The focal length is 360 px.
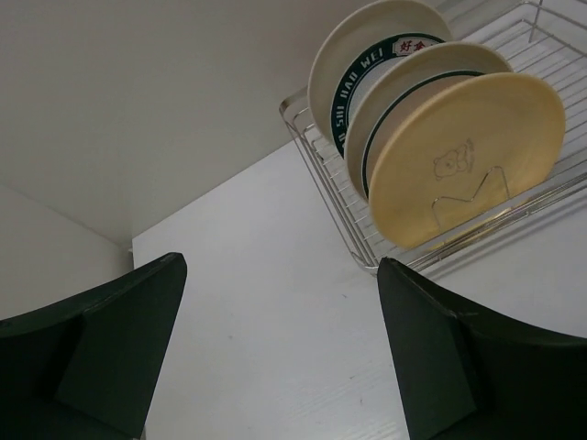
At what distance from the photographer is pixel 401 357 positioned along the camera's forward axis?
0.12 m

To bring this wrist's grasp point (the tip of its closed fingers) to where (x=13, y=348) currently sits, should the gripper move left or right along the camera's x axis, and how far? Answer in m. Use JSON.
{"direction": "left", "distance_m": 0.042}

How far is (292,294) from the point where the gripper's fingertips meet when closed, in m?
0.35

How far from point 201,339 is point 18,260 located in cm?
25.9

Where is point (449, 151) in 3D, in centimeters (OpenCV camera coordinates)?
(14.5, -6.7, 33.3)

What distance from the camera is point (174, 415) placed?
470 millimetres

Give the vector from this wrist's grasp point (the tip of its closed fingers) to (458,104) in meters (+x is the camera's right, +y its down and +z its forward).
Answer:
(0.144, -0.116, 0.151)

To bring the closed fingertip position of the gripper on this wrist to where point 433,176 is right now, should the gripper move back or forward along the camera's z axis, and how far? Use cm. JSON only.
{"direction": "forward", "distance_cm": 19.7}

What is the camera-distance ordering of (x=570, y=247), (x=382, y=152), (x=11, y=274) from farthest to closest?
(x=11, y=274) > (x=570, y=247) > (x=382, y=152)

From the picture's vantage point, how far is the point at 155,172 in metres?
0.59

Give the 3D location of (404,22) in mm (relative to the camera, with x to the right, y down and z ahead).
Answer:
(126, -229, 406)

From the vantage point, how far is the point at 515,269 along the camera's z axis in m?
0.39

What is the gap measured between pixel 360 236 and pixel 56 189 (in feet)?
1.52

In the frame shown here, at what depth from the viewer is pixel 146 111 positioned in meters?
0.51

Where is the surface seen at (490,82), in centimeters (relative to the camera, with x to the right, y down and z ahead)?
(16.1, -11.5, 29.1)

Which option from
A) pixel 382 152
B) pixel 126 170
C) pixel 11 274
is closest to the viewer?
pixel 382 152

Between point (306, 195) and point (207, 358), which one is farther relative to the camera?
point (306, 195)

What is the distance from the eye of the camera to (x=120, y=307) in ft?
0.32

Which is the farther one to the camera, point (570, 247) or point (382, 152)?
point (570, 247)

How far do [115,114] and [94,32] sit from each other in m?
0.11

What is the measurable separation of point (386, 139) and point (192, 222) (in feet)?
1.29

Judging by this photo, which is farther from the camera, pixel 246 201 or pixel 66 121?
pixel 246 201

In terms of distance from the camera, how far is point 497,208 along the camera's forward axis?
411 mm

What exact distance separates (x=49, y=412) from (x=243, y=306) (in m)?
0.44

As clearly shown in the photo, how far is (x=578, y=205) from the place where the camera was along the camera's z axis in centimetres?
39.5

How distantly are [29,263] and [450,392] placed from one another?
0.56 metres

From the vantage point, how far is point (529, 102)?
1.027 ft
